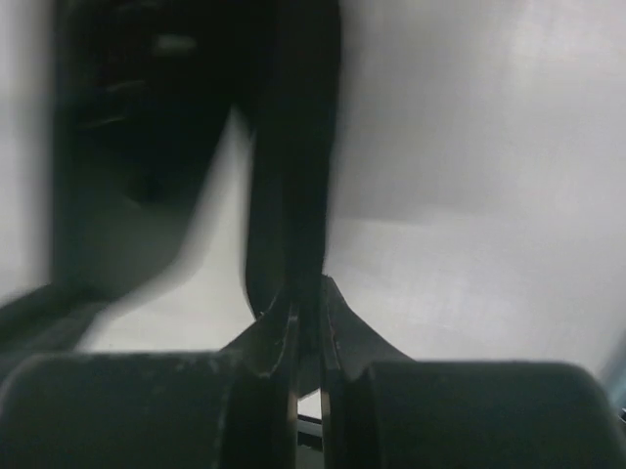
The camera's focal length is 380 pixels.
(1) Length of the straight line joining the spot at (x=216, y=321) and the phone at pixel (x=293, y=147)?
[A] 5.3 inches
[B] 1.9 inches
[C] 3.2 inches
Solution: A
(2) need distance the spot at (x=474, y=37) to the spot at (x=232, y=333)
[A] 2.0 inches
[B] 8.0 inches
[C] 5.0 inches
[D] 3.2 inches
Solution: B
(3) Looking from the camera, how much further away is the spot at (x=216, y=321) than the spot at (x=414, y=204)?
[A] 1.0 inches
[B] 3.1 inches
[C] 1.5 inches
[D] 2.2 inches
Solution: B
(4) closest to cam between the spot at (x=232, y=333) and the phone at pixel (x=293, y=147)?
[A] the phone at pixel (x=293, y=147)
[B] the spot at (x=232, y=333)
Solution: A
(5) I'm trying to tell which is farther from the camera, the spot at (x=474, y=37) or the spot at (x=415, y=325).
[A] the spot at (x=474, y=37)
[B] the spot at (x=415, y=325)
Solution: B
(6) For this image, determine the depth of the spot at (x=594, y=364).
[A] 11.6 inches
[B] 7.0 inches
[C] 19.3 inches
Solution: B
